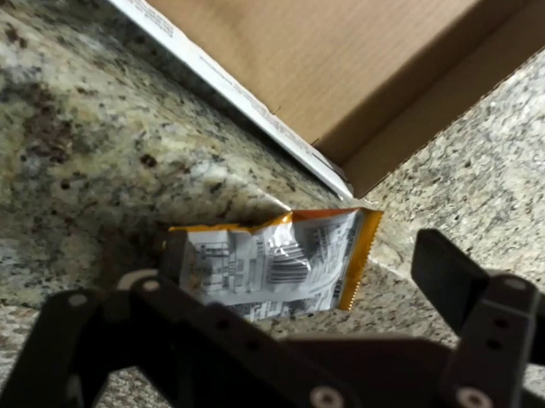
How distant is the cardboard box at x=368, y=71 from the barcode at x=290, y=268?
Roughly 0.18 m
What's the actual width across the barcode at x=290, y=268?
Roughly 0.02 m
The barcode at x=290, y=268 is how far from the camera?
Roughly 0.20 m
